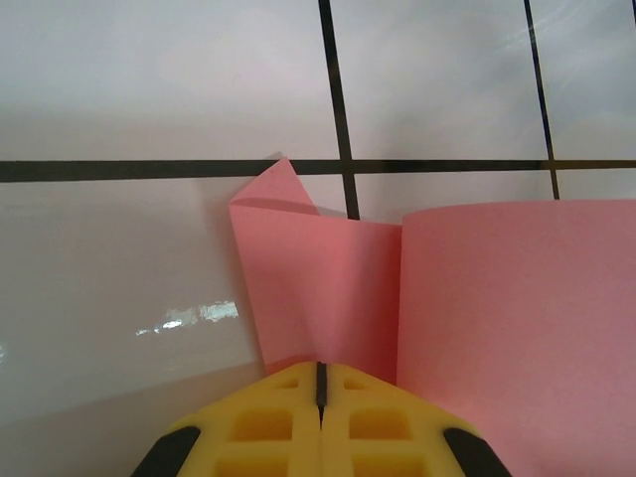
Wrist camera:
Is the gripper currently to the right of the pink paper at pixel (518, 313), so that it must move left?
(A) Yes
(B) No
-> B
